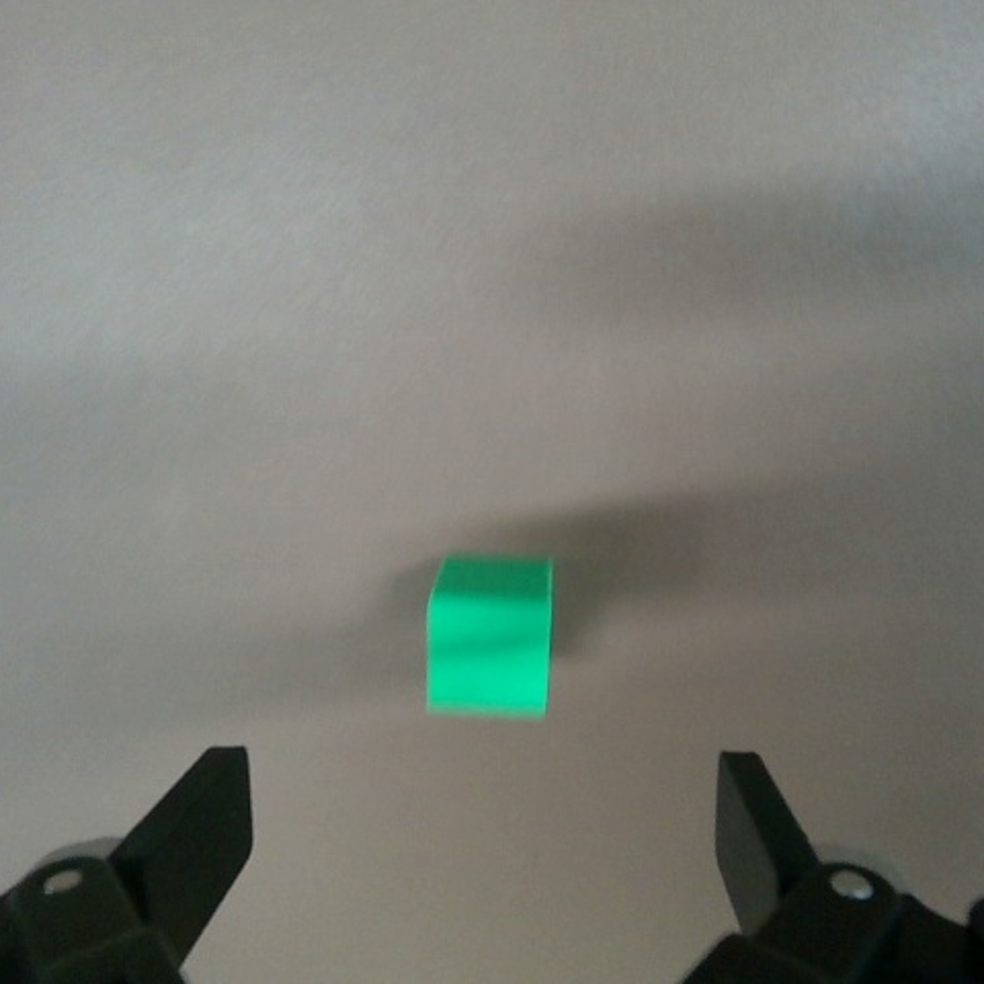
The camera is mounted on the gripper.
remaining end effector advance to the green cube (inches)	2
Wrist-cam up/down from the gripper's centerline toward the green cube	up
